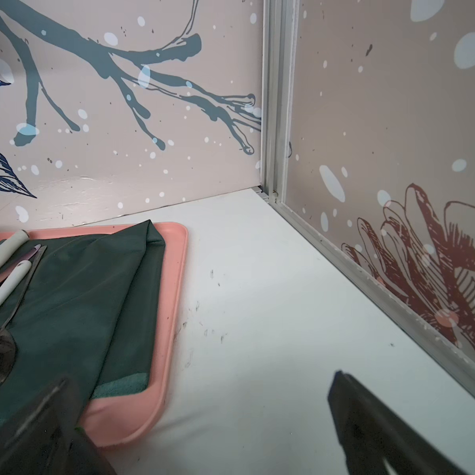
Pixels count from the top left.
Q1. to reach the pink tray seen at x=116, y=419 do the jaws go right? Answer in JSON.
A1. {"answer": false}

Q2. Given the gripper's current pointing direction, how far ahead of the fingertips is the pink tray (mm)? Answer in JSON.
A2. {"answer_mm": 56}

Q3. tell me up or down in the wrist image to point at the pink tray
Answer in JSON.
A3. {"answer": "down"}

